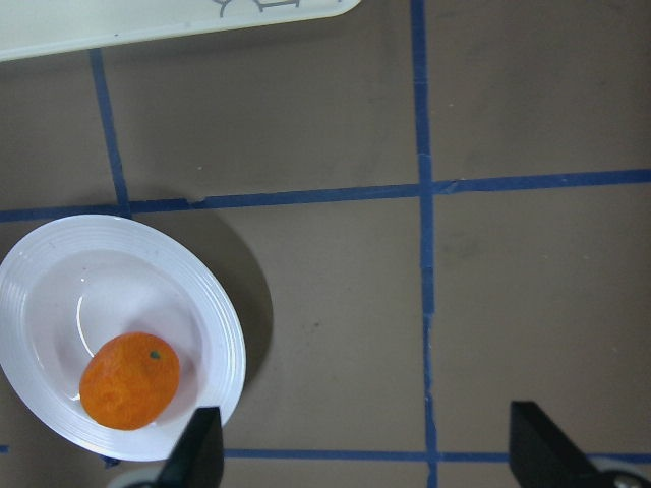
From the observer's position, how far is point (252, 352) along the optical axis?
1.350 ft

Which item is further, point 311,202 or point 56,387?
point 56,387

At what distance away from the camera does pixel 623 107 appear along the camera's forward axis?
32.5cm

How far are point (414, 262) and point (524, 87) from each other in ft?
0.489

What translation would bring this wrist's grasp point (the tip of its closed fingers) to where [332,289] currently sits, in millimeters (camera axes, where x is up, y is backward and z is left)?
(20, -227, 10)

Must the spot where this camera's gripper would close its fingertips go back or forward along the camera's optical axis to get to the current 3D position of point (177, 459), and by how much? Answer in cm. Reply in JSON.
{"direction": "back", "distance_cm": 4.5}

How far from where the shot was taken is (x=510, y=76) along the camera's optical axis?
0.328 m

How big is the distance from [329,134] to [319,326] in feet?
0.522

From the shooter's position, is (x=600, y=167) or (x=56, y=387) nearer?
(x=600, y=167)

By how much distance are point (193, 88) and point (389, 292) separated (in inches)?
8.63

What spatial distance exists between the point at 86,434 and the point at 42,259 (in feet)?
0.543

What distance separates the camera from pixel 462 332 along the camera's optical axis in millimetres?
384

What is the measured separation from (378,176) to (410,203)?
0.032 metres

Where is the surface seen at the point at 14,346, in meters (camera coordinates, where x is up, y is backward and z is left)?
(-0.091, -0.404, 0.274)

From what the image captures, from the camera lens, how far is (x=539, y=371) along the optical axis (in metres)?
0.385

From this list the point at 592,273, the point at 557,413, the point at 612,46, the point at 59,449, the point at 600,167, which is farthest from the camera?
the point at 59,449

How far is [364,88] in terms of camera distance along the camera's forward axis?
0.341 m

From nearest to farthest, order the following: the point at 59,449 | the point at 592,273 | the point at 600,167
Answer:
the point at 600,167, the point at 592,273, the point at 59,449

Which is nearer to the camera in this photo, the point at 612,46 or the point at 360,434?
the point at 612,46

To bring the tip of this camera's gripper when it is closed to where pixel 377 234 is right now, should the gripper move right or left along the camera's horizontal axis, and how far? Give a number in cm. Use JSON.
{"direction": "right", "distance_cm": 2.6}

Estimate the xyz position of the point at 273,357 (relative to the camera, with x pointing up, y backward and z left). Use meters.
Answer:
(-0.102, -0.410, 0.051)

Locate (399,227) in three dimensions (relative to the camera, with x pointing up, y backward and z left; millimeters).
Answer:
(11, -366, -53)

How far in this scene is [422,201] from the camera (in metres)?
0.359

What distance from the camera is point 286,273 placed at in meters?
0.388

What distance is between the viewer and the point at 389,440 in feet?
1.376

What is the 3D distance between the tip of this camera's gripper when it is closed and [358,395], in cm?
26.3

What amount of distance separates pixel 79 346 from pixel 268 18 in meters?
0.320
